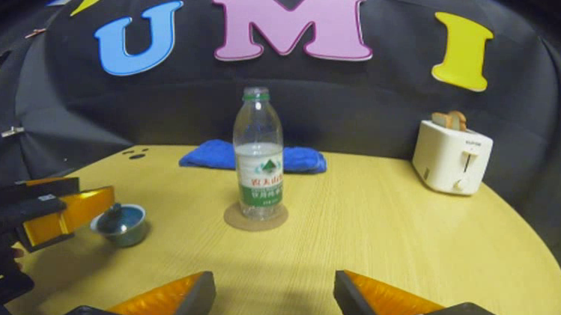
1. I want to know how far the toaster at (452, 156) is from the camera.
a. 26.6cm b. 44.5cm
b
2. I want to know how far the teacup at (120, 224) is from the camera.
a. 26.5cm b. 11.4cm c. 17.3cm
a
3. I want to know how far the bottle at (257, 156) is from the camera.
a. 31.3cm b. 53.0cm
a
4. I want to know how far the surface at (352, 52) is from the camera.
a. 35.7cm b. 55.4cm c. 23.0cm
b
5. I want to know how far the surface at (397, 40) is from the camera.
a. 177.3cm b. 96.1cm c. 52.1cm d. 327.0cm
c
6. I want to know how far the surface at (145, 140) is from the camera.
a. 324.6cm b. 198.7cm c. 121.6cm d. 74.4cm
d
7. Depth-wise, which is further back, the surface at (336, 86) or the surface at (389, 266)?
a. the surface at (389, 266) b. the surface at (336, 86)
b
8. Let me know the depth of the surface at (288, 172).
a. 54.5cm b. 28.6cm
a
